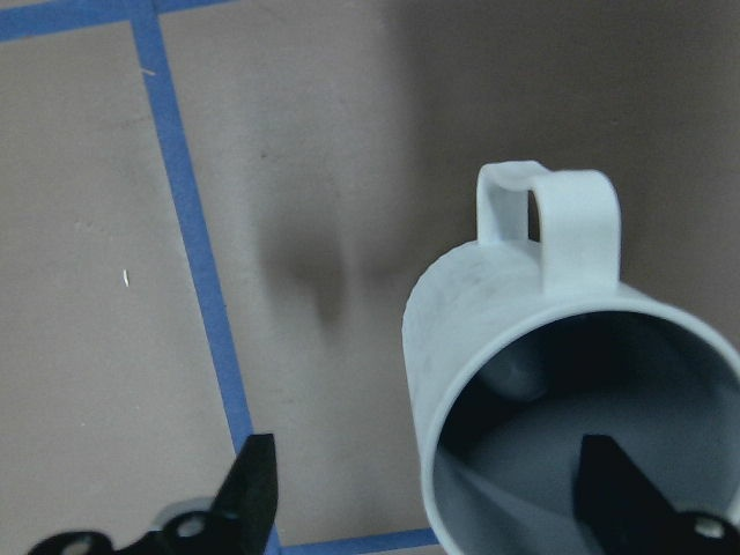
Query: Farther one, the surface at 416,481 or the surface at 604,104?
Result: The surface at 416,481.
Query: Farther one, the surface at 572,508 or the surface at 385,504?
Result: The surface at 385,504.
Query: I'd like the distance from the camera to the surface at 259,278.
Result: About 8.0 inches.
